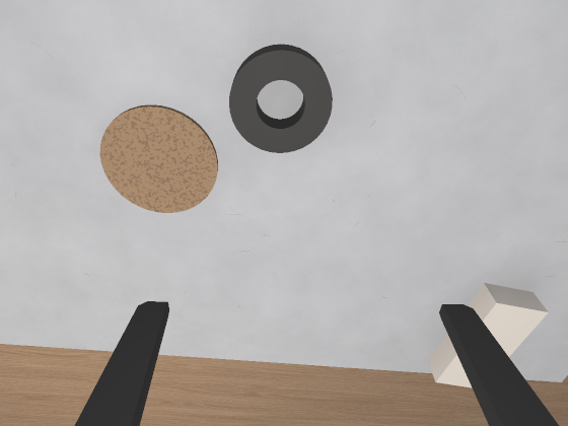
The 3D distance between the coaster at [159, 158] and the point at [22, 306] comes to 22.8 cm.
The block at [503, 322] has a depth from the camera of 37.1 cm.
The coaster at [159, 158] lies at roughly 30.0 cm from the camera.
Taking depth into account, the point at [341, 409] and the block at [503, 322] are 198.2 cm apart.
